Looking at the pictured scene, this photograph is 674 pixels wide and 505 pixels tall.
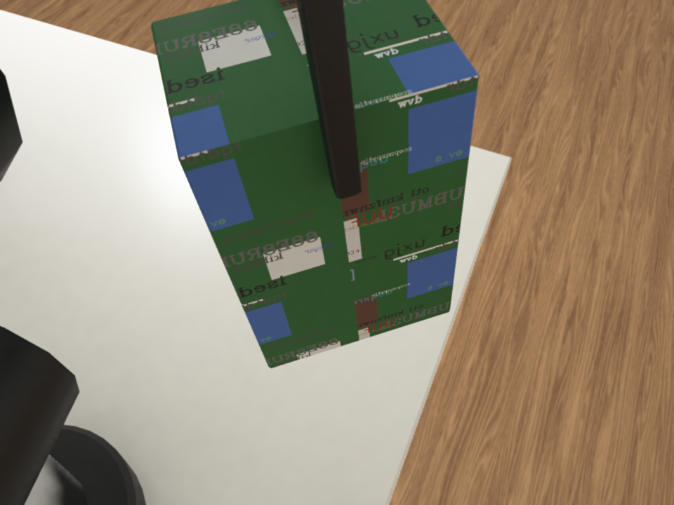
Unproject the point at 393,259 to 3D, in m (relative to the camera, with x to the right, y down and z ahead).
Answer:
(0.020, 0.002, 0.209)

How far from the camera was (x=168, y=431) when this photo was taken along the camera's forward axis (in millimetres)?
425

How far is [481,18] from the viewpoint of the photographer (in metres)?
2.30

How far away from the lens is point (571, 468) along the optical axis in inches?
50.56

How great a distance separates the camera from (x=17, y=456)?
254 mm

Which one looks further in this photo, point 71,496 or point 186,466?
point 186,466

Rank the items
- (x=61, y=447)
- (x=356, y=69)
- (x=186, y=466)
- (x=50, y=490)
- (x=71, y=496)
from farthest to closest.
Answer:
1. (x=186, y=466)
2. (x=61, y=447)
3. (x=71, y=496)
4. (x=50, y=490)
5. (x=356, y=69)

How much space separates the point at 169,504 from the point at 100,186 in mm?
305

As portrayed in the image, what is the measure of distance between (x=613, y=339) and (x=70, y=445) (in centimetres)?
138.2

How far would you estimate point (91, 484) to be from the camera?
14.52 inches

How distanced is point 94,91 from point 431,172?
0.57 metres

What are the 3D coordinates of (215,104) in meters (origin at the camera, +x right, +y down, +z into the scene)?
(-0.032, -0.038, 0.156)

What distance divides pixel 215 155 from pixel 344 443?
316 mm

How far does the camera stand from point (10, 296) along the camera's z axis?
0.49 metres

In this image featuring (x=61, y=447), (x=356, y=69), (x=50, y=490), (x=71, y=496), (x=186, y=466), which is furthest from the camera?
(x=186, y=466)

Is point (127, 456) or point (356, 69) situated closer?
point (356, 69)

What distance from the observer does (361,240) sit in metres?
0.20

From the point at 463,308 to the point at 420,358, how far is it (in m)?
1.09

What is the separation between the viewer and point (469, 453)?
1300 millimetres

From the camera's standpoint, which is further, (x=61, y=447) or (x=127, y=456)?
(x=127, y=456)

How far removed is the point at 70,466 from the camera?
0.38 metres

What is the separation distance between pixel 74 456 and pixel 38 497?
85mm

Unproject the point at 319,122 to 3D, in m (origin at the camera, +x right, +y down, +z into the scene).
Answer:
(-0.004, -0.032, 0.148)
